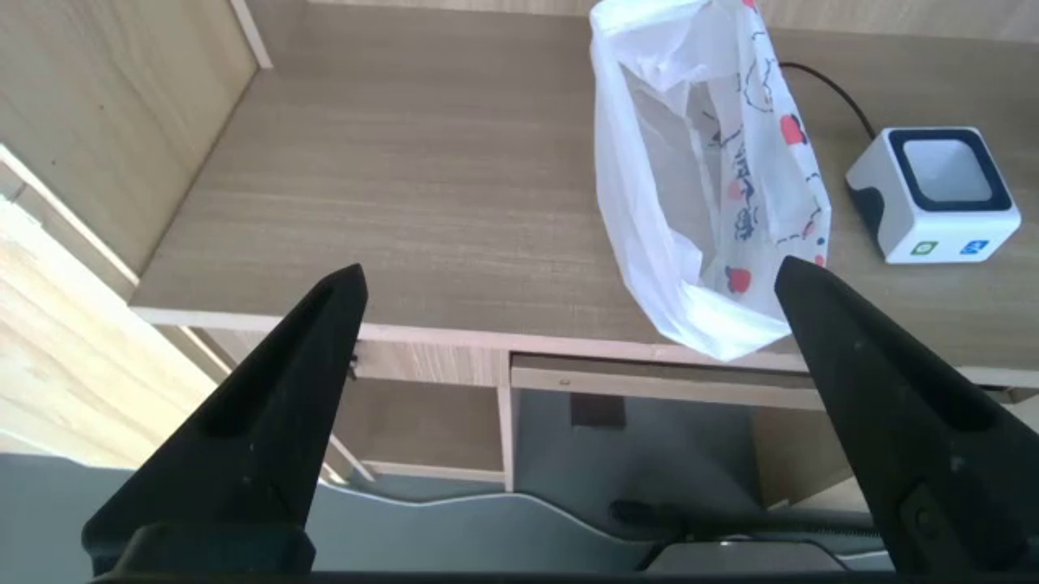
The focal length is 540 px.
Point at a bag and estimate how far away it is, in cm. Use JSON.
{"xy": [713, 179], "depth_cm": 52.6}
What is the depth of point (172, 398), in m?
0.650
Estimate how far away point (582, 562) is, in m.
0.987
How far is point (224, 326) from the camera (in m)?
0.452
